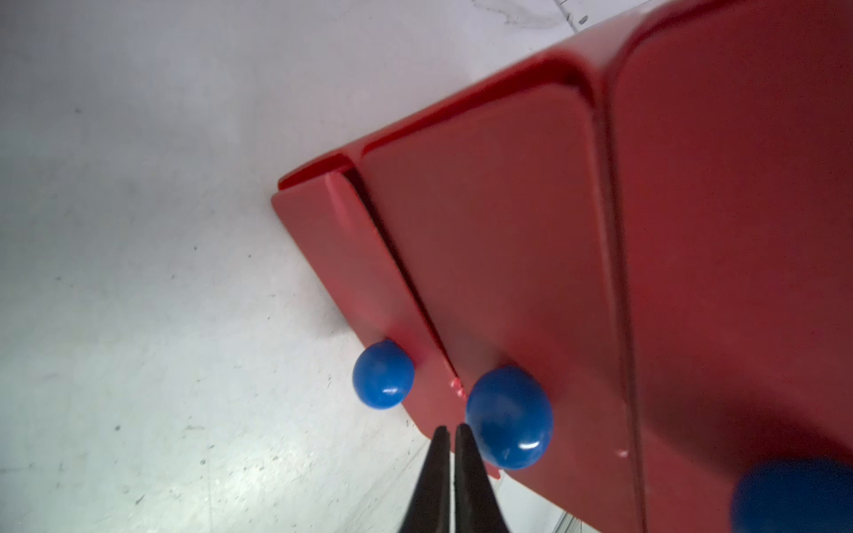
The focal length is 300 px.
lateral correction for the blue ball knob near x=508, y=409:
right
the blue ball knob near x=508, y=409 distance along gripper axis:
0.006 metres
